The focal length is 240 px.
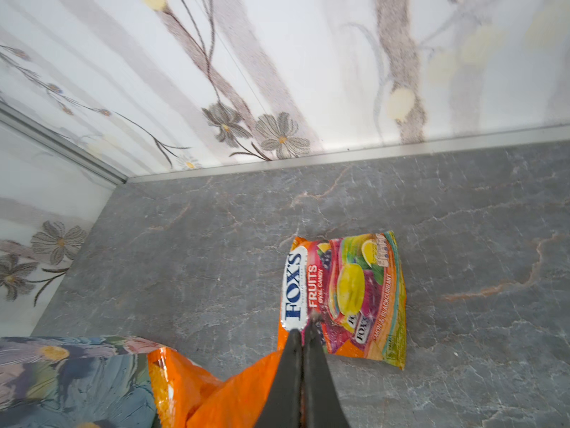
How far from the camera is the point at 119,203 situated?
2.241 ft

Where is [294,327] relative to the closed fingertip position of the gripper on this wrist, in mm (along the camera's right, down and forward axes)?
(6, 76, 190)

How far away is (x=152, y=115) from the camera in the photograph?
487 mm

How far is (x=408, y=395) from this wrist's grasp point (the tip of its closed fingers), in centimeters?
20.6

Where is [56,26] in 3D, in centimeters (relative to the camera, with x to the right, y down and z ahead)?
(-33.2, -25.5, 37.0)

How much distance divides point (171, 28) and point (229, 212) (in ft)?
0.88

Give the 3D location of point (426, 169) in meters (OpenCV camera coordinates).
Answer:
(0.189, -0.056, 0.308)

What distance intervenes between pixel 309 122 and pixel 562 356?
373 millimetres

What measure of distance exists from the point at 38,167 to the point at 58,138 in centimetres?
8.2

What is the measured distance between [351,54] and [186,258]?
405 millimetres

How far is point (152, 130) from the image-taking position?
53.1cm

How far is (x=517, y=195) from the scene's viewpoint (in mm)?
246

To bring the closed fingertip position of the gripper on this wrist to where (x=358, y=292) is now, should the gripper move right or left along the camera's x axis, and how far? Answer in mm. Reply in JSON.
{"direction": "right", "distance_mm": 74}

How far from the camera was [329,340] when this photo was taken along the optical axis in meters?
0.26

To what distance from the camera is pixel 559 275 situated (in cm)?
20.5

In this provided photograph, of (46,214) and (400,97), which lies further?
(46,214)

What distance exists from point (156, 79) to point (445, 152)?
0.46 meters

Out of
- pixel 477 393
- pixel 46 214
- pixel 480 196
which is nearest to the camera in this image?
pixel 477 393

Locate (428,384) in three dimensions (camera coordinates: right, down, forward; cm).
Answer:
(13.5, 15.0, 22.3)

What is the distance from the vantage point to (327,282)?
27.4 centimetres

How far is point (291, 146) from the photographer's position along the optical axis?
1.469ft

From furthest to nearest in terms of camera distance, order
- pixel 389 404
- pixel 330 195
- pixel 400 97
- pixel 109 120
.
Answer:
pixel 109 120
pixel 330 195
pixel 400 97
pixel 389 404

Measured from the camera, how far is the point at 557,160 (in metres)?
0.24

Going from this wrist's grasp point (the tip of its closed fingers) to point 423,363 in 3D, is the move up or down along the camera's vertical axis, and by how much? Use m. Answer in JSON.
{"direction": "down", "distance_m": 0.089}

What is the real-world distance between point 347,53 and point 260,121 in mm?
182

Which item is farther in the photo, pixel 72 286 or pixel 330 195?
pixel 72 286

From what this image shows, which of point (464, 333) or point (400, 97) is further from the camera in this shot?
point (400, 97)
